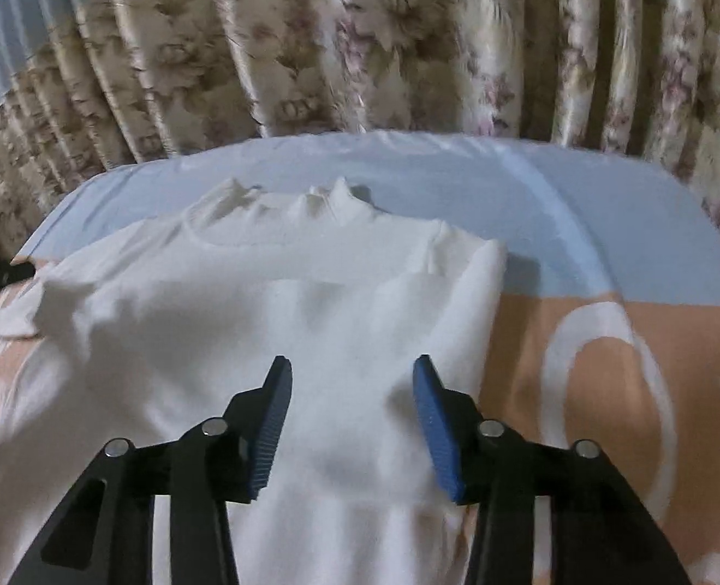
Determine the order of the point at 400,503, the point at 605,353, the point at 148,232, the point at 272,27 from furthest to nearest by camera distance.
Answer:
the point at 272,27 > the point at 148,232 > the point at 605,353 > the point at 400,503

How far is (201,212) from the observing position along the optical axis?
0.30 m

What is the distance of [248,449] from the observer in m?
0.07

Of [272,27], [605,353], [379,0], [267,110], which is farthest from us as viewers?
[267,110]

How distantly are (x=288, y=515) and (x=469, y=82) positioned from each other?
586 millimetres

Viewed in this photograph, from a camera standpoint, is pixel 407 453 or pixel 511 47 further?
pixel 511 47

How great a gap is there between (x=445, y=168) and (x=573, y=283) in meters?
0.17

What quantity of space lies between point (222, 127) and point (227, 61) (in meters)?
0.16

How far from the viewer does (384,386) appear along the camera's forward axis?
16.5 centimetres

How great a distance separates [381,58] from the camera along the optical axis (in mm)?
420

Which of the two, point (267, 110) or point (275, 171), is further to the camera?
point (267, 110)

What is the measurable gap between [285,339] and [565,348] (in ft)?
0.55

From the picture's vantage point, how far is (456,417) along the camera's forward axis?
8.5 centimetres

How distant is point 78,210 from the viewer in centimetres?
40.2

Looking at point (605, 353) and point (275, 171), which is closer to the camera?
point (605, 353)

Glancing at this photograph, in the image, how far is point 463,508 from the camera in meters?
0.13

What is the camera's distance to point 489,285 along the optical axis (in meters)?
0.18

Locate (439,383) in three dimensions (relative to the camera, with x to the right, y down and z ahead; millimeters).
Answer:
(25, 29, 102)

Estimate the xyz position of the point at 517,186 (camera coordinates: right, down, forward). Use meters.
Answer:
(0.146, -0.096, 0.276)

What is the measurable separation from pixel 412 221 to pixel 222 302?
0.15m

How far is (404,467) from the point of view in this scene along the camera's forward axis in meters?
0.14

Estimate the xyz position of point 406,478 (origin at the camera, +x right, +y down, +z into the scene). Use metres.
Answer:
(0.021, 0.082, 0.132)

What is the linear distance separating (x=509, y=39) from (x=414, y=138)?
237mm
